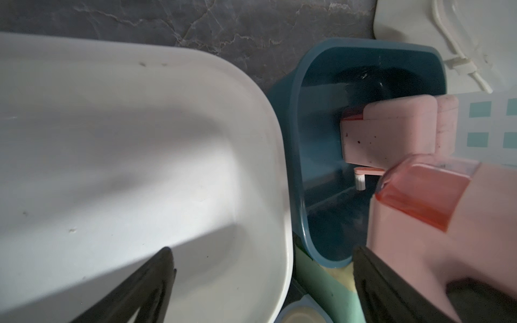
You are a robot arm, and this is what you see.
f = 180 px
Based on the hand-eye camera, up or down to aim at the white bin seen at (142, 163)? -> Up
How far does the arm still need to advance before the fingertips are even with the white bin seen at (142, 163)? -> 50 mm
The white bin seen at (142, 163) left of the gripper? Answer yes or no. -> Yes
